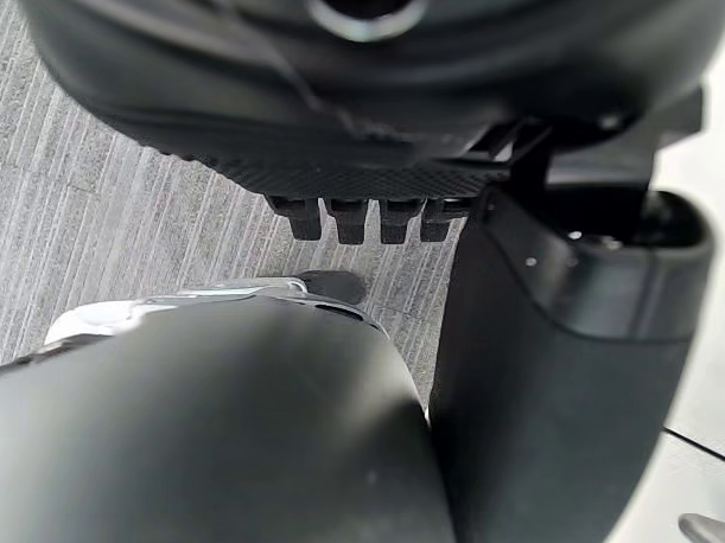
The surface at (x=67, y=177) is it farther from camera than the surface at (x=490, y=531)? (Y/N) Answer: Y
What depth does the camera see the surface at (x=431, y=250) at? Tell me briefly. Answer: It's about 592mm away.
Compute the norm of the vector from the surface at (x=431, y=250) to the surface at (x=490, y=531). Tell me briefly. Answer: Best guess: 549mm.
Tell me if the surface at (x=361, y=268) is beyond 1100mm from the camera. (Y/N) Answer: N
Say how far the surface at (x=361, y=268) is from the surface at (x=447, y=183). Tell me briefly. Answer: Straight line: 530mm.
